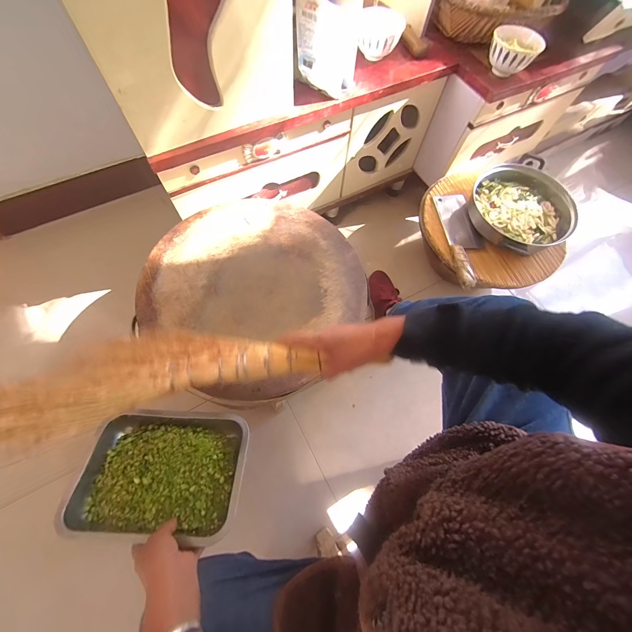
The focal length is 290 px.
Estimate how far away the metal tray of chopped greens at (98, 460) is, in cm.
48.6
